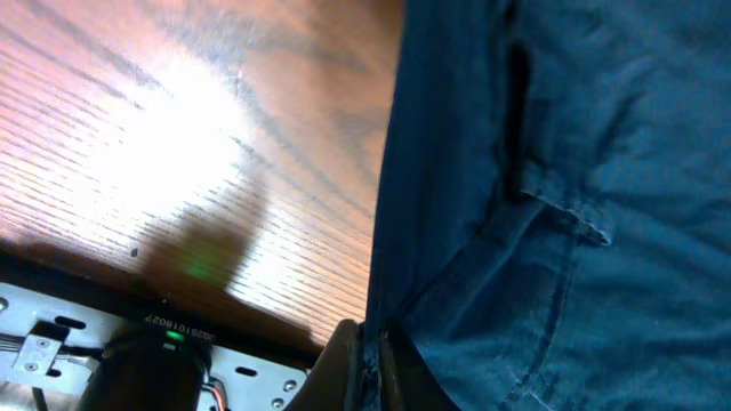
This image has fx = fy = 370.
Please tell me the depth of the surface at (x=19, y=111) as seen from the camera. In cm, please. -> 19.6 cm
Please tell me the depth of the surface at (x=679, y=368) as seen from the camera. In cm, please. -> 29.0 cm
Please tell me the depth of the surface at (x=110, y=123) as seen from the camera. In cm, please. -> 20.8 cm
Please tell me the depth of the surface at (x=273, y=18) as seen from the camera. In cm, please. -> 20.6 cm
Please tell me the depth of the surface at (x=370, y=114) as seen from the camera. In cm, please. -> 23.9 cm
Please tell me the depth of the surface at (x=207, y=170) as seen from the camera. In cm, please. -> 23.0 cm
